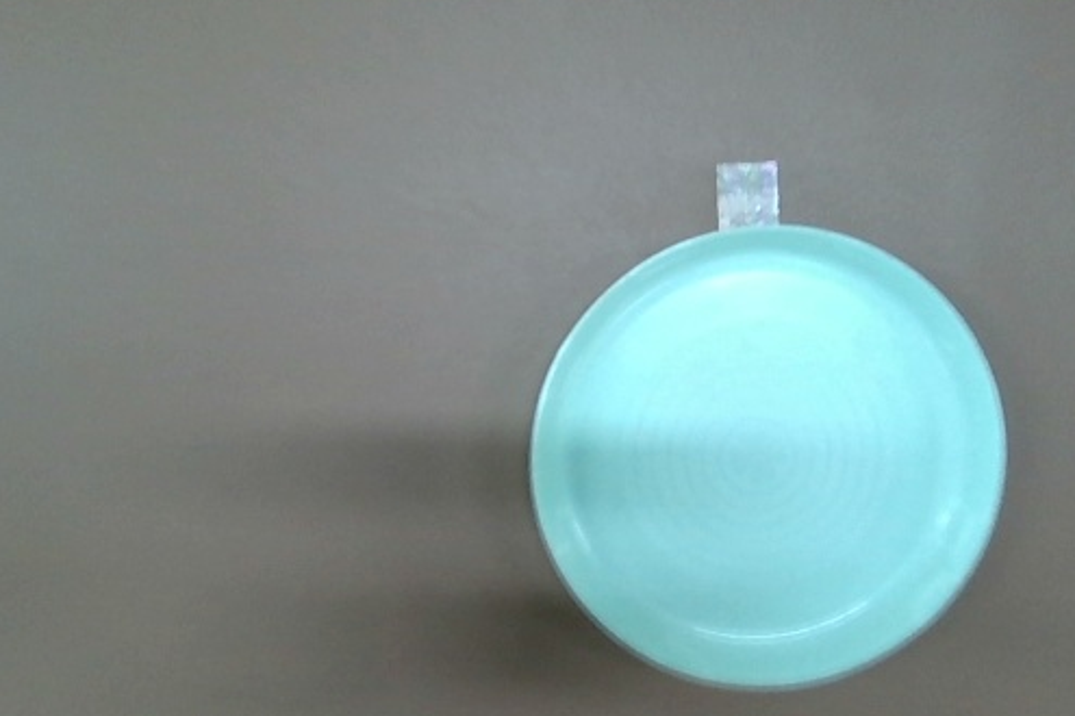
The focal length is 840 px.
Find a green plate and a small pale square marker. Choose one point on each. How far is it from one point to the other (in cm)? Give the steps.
Green plate: pixel (767, 452), depth ≈ 34.7 cm
Small pale square marker: pixel (748, 185), depth ≈ 33.5 cm
Difference across the image ≈ 10.7 cm
Depth difference = 34.7 − 33.5 = 1.2 cm
Straight-line distance = √(difference across the image² + depth difference²) = √(10.7² + 1.2²) = 10.8 cm
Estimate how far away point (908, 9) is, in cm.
32.4
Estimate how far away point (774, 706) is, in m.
0.361
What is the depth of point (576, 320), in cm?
34.5
